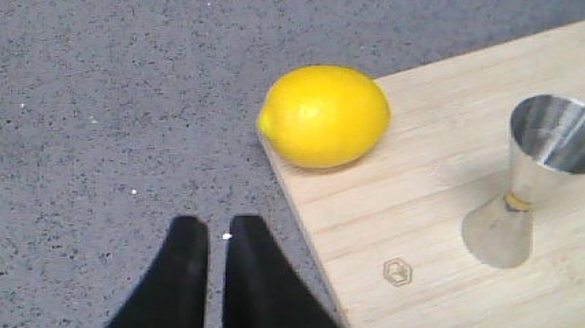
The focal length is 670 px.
Query: From the wrist camera, does the jigger located at (561, 140) show up left or right of the gripper? Reply in plain English.
Result: Right.
Query: Compute the distance from the fingertips to the lemon located at (323, 116). [centimetres] Reply in plain English.
Result: That's about 29.6 cm.
Query: Is the jigger located at (561, 140) beyond where the jaws end up after a 10 cm advance along their pointing direction?
Result: Yes
